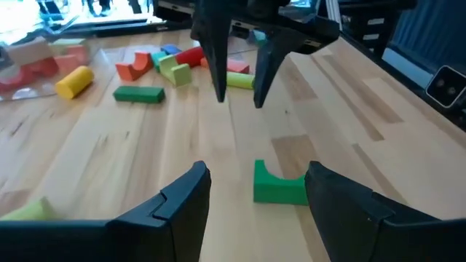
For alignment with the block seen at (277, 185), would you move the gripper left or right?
Confirmed: right.
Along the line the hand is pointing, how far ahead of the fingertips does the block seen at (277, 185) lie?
The block seen at (277, 185): 8.0 cm.
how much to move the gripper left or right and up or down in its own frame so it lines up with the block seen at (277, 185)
Move 2.6 cm to the right and 5.8 cm down.
